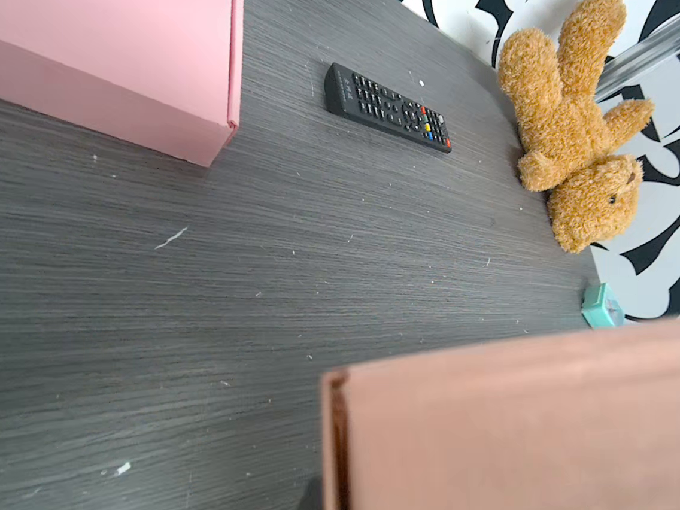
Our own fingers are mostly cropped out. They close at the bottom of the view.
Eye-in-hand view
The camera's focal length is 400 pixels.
### gripper to the pink box seen at <78, 24> move?? left right up down fwd back
[a] 13 centimeters to the left, then 10 centimeters down, then 17 centimeters forward [b] 13 centimeters to the right, then 10 centimeters up, then 17 centimeters forward [c] 13 centimeters to the left, then 10 centimeters up, then 17 centimeters forward [d] 13 centimeters to the right, then 10 centimeters down, then 17 centimeters forward
c

### How far do the arm's fingertips sit from the paper box seen at <637, 486>?
[a] 6 centimeters [b] 2 centimeters [c] 3 centimeters
a

